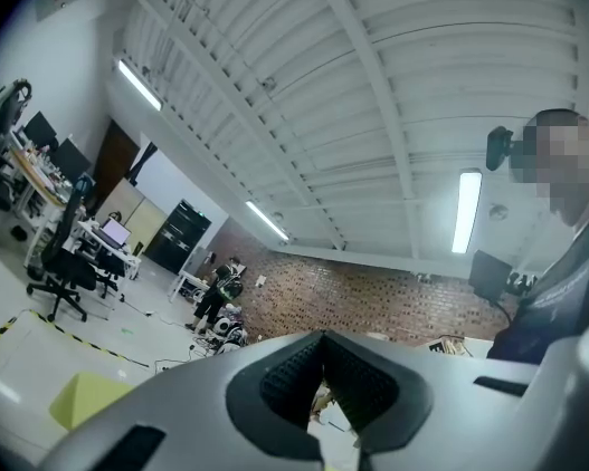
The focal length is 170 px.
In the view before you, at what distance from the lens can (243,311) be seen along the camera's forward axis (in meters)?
4.16

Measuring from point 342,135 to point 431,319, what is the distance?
2.72 metres

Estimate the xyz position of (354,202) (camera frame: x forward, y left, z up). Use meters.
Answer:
(2.431, -0.903, 0.511)

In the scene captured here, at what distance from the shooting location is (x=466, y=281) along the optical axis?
1683 millimetres

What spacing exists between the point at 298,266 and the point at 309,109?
3.20 meters

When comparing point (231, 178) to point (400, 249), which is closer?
point (400, 249)

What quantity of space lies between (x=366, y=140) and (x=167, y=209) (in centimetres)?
848.0

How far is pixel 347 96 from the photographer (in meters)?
1.32

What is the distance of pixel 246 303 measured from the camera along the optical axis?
4.29m

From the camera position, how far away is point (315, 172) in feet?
7.80

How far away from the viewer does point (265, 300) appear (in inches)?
155.54

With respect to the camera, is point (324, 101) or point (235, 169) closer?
point (324, 101)

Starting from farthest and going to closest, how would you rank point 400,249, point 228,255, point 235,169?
point 228,255 → point 235,169 → point 400,249

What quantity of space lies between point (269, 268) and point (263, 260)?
0.49m

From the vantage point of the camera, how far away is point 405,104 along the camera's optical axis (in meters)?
1.10

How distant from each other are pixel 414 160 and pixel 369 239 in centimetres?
184.4

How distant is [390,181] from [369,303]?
193.9cm

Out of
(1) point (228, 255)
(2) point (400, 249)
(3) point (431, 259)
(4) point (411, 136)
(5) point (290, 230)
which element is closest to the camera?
(4) point (411, 136)

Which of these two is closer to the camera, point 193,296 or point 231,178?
point 231,178

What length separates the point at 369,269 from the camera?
113.34 inches

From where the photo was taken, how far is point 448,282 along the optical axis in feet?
6.11

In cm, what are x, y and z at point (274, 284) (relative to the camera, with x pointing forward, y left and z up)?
(413.0, 51.8, -120.8)

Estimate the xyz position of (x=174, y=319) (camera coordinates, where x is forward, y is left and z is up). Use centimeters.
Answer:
(271.8, 231.8, -154.1)
